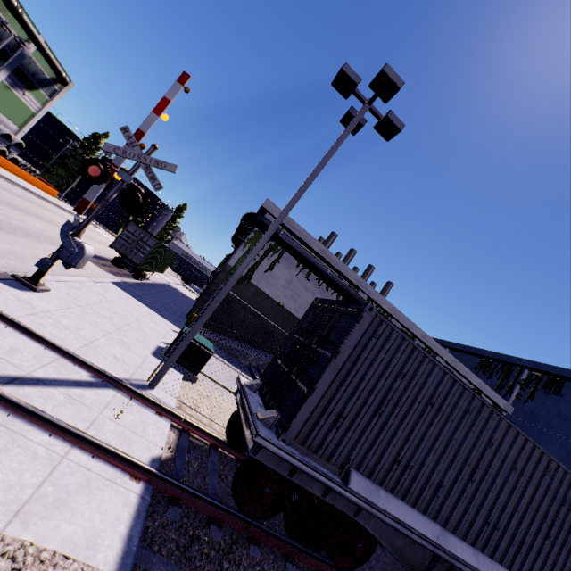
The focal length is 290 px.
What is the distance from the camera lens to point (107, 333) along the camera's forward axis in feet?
26.8

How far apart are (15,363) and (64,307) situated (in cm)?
380

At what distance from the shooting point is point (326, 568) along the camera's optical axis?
486 cm

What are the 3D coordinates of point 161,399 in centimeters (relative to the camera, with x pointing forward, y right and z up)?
(672, -291, -268)

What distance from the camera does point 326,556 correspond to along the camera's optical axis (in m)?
5.36

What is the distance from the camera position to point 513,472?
5.73 m

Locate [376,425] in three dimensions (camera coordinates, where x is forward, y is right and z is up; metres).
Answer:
(4.98, 1.58, -2.44)

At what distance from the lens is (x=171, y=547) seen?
11.8 ft

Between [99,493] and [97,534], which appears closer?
[97,534]

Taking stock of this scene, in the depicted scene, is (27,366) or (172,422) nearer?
(27,366)

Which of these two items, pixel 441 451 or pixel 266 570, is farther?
pixel 441 451

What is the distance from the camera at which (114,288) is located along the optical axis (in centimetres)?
1390

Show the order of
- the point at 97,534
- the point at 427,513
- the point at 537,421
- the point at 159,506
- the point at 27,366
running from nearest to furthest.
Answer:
the point at 97,534 < the point at 159,506 < the point at 27,366 < the point at 427,513 < the point at 537,421

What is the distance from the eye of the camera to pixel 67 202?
174 feet

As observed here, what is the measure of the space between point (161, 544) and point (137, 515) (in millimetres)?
466

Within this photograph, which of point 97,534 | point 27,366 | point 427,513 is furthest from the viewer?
point 427,513

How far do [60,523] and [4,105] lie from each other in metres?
53.0

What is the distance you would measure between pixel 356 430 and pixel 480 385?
94.7 ft

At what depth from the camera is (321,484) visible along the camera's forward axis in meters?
4.60

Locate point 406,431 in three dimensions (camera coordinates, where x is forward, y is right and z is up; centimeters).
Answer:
(514, 218, -262)

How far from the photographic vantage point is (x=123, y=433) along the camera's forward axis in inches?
186

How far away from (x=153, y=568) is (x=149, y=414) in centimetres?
290

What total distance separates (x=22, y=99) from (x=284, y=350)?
52.7m
